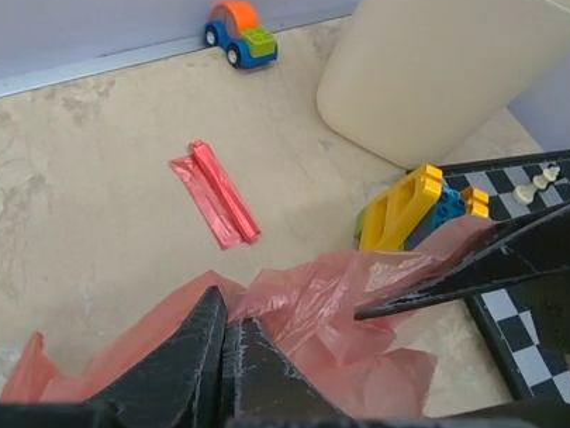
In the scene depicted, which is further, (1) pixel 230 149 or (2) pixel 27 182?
(1) pixel 230 149

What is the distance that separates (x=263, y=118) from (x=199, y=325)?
555 mm

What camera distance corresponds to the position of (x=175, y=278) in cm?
50.9

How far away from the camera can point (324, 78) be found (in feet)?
2.17

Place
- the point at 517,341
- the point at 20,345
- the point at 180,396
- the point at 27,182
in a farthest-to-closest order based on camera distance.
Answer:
the point at 517,341 → the point at 27,182 → the point at 20,345 → the point at 180,396

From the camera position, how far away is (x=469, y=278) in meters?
0.21

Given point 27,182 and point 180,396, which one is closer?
point 180,396

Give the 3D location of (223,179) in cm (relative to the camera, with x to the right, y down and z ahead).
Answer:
(-6.5, -3.6, 56.9)

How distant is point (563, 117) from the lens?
808 mm

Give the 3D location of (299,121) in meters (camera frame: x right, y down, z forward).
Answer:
(0.016, -0.112, 0.667)

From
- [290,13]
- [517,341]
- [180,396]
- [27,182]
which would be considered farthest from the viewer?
[290,13]

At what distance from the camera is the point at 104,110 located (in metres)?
0.57

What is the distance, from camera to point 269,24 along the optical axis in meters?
0.75

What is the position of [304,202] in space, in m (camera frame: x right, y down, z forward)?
(0.021, -0.013, 0.609)

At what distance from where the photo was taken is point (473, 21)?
1.632 feet

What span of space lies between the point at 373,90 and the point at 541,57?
166 millimetres

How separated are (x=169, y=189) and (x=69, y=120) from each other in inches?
4.96

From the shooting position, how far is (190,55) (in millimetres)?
659

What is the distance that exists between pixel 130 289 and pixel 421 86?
1.164ft

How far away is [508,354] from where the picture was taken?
0.58 metres

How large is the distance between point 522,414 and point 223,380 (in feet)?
0.59

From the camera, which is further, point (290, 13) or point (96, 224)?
point (290, 13)

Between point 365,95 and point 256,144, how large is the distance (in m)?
0.13
